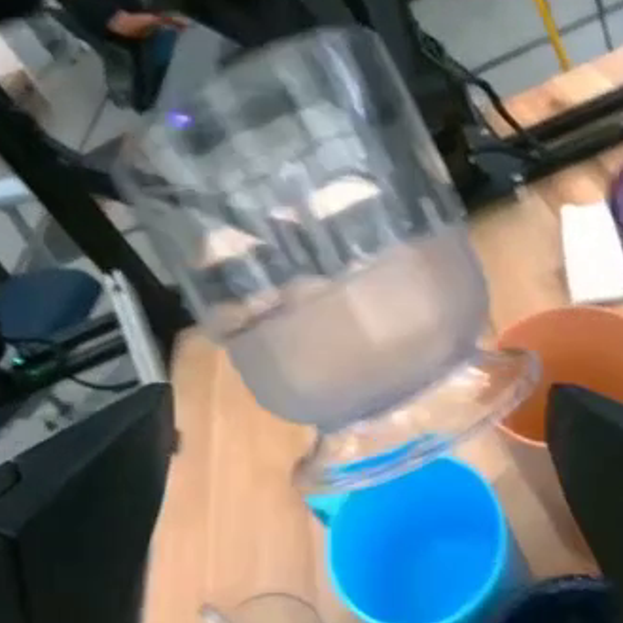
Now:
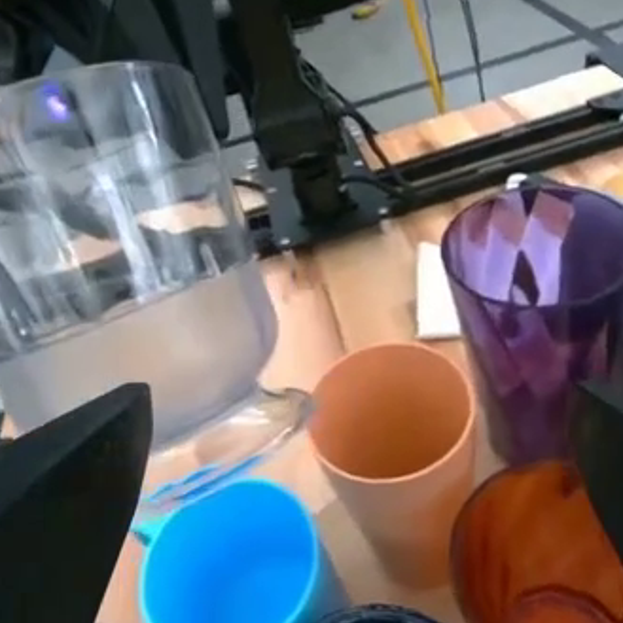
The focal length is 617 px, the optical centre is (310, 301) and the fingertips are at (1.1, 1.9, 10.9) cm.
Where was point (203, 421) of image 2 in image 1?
[425, 384]
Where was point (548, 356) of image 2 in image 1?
out of view
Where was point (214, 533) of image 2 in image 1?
[395, 509]
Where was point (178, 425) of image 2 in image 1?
[401, 389]
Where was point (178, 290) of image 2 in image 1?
[402, 247]
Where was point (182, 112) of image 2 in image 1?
[378, 72]
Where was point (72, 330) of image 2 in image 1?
[301, 297]
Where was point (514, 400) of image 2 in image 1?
out of view
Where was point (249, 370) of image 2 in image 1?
[470, 329]
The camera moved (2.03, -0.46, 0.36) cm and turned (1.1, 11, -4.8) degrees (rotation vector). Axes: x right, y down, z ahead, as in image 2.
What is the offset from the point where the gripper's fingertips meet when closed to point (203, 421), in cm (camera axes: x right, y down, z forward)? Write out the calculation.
In image 1: (425, 384)
Lens distortion: small
Without the rotation = (425, 384) rotated by (-1.1, -11, 4.8) degrees = (298, 399)
Disparity in x = 298 - 203 = 95 px
Pixels from centre = 298 - 310 = -12 px
Depth = (focal length · move right - pixels from centre · move ahead) / disparity = (617 · 2.03 - (-12) · 0.36) / 95 = (1252.51 - (-4.32)) / 95 = 1256.83 / 95 = 13.2 cm
Right of the camera = (x - centre x) · depth / focal length = (203 - 310) · 13.2 / 617 = -2.3 cm
Down from the camera = (y - centre y) · depth / focal length = (421 - 301) · 13.2 / 617 = 2.6 cm
From the fingertips = (right, down, depth) - fingertips = (-2.3, 2.6, 13.2) - (1.1, 1.9, 10.9) = (-3.4, 0.7, 2.3) cm
Would closing now pinch that exact spot? no
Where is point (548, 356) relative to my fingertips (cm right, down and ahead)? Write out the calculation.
In image 1: out of view, so can't triangulate
Estimated depth ≈ 27.8 cm
Right of the camera = (x - centre x) · depth / focal length = (548 - 310) · 27.8 / 617 = 10.7 cm
Down from the camera = (y - centre y) · depth / focal length = (356 - 301) · 27.8 / 617 = 2.5 cm
From the fingertips = (right, down, depth) - fingertips = (10.7, 2.5, 27.8) - (1.1, 1.9, 10.9) = (9.6, 0.6, 16.9) cm
Would closing now pinch that exact spot? no
